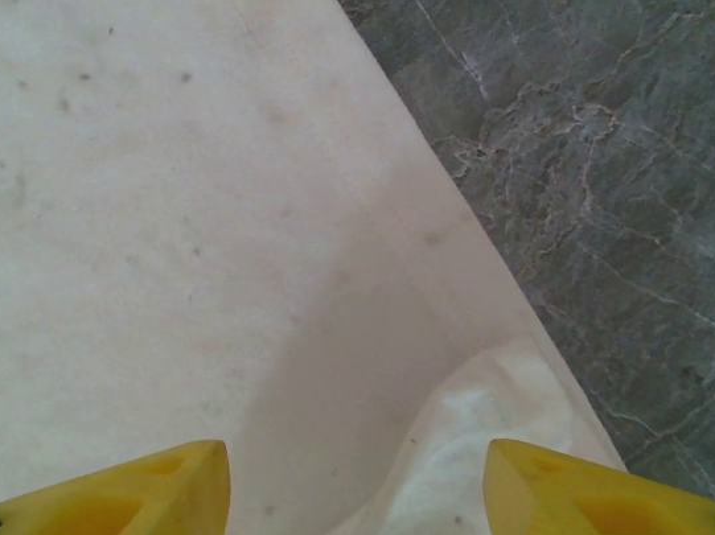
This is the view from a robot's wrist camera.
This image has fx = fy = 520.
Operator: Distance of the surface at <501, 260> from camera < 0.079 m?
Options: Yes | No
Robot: No
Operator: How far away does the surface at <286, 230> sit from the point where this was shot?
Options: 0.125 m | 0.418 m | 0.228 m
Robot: 0.125 m
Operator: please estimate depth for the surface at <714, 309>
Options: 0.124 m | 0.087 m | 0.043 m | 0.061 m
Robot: 0.124 m
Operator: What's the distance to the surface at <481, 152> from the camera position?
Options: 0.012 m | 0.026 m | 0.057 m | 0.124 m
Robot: 0.124 m
